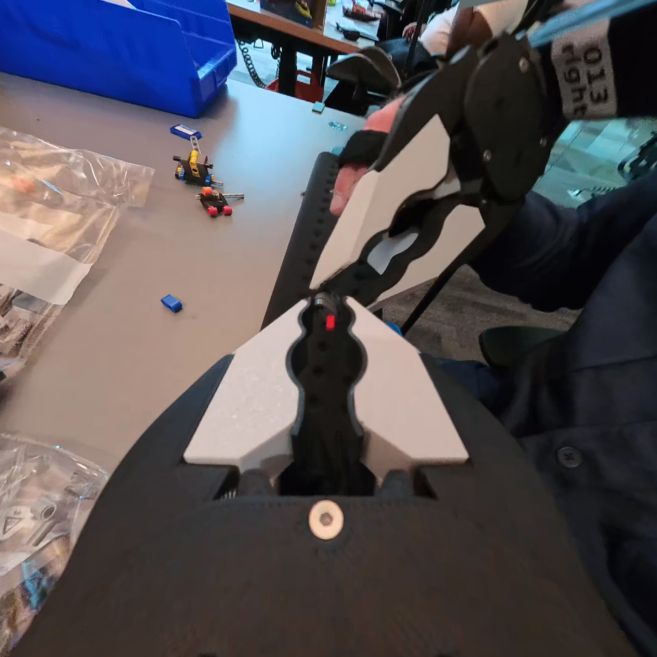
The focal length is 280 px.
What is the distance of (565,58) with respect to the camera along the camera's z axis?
12.7cm

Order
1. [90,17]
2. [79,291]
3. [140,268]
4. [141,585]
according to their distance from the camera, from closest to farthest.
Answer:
[141,585]
[79,291]
[140,268]
[90,17]

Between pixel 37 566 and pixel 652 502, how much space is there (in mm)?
325

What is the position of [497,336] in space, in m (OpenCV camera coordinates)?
(0.258, 0.012, 0.421)

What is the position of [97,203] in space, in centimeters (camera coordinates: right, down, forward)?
(-21.1, -11.4, 25.2)

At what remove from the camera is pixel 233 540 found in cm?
4.7

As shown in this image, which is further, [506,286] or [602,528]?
[506,286]

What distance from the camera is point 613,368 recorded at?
7.67 inches

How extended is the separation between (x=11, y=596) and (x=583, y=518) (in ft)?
0.998

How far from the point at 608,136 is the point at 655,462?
4834mm

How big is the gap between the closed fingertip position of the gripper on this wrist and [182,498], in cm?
11.2

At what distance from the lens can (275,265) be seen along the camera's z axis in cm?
27.5

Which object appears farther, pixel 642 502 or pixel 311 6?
pixel 311 6

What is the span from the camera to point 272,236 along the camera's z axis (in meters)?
0.300

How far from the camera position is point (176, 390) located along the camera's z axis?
0.189 metres

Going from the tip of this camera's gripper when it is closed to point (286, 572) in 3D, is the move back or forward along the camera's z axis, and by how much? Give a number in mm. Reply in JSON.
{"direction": "back", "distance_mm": 109}

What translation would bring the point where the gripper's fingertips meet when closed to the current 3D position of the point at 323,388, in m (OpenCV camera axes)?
(-0.003, 0.057, 0.038)

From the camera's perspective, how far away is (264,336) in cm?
10.3

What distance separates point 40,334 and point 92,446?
0.303 ft

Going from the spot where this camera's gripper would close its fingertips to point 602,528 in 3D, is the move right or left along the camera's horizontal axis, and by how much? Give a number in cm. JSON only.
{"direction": "right", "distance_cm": 16.9}

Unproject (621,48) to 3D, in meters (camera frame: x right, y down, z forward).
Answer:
(0.114, -0.109, 0.107)

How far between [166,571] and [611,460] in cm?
25.3

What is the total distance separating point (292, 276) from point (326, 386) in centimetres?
10.4

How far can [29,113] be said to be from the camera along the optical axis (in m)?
0.338

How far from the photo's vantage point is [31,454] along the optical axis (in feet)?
0.501

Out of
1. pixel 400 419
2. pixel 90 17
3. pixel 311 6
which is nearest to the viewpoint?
pixel 400 419

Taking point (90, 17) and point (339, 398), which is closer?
point (339, 398)
